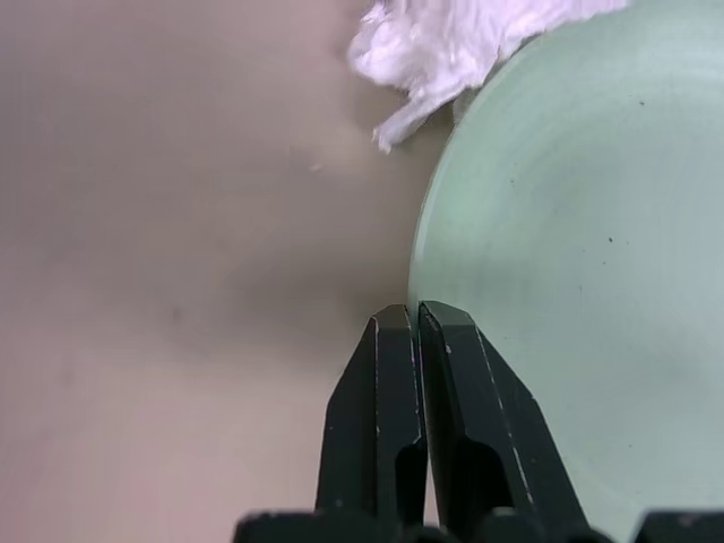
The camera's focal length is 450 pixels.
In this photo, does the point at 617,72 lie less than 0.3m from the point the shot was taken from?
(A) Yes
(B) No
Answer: (A)
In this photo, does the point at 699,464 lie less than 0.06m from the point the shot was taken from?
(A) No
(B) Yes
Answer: (A)
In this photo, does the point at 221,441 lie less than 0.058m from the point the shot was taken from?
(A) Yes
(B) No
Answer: (B)
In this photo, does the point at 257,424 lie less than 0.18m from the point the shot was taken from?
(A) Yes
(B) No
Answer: (A)
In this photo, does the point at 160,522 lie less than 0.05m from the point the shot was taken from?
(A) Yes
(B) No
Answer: (B)
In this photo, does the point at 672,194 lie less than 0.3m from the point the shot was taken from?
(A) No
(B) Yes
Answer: (B)
